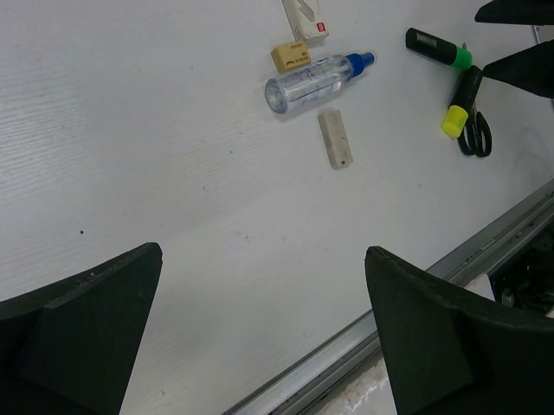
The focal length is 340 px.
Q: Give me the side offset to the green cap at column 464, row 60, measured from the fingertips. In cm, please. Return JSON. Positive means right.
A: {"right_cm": 25}
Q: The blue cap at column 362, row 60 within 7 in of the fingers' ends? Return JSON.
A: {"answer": false}
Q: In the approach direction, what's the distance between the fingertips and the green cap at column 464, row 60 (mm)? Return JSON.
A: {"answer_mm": 341}
